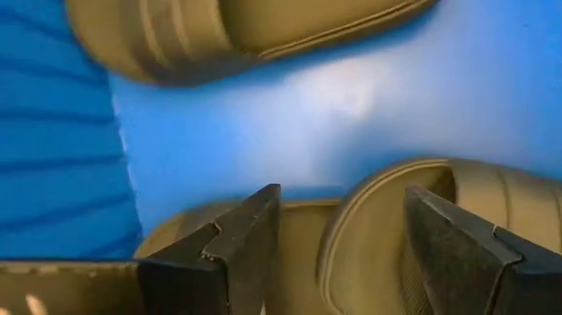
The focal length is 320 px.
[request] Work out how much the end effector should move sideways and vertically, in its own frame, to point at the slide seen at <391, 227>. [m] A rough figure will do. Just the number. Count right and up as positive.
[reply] 0.03, -0.05
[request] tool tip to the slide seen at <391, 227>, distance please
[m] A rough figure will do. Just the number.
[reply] 0.08
